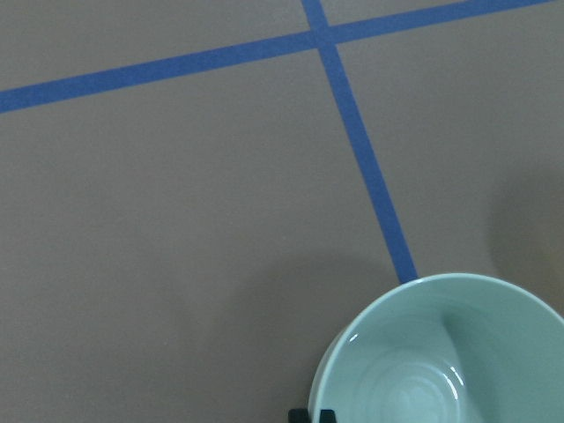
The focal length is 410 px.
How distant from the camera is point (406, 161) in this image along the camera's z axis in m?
0.229

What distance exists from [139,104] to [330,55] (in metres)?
0.108

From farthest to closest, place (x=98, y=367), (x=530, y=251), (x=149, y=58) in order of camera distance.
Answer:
(x=530, y=251) → (x=149, y=58) → (x=98, y=367)

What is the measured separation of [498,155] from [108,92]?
21.9 centimetres

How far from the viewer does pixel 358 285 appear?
21.2 centimetres

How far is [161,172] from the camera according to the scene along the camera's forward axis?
0.672 feet

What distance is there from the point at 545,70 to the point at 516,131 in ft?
0.162

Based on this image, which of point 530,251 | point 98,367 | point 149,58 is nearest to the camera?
point 98,367

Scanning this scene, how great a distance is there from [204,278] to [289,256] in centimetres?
4.3

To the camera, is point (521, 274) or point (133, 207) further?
point (521, 274)

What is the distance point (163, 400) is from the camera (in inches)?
7.41

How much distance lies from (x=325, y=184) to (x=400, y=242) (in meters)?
0.051

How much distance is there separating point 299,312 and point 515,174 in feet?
0.500

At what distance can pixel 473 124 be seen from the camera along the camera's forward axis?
241 mm

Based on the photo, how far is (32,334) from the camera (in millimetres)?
183

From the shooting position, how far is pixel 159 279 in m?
0.196

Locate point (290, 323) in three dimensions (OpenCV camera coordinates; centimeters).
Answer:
(0.4, 5.4, 20.2)

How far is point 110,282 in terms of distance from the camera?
0.631 ft

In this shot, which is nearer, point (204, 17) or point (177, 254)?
point (177, 254)

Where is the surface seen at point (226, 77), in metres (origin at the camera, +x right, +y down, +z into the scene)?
(-0.030, -0.073, 0.219)

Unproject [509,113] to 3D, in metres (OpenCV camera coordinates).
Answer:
(0.137, -0.061, 0.246)

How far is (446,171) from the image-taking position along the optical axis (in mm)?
232

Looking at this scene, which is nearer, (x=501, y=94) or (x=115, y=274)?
(x=115, y=274)
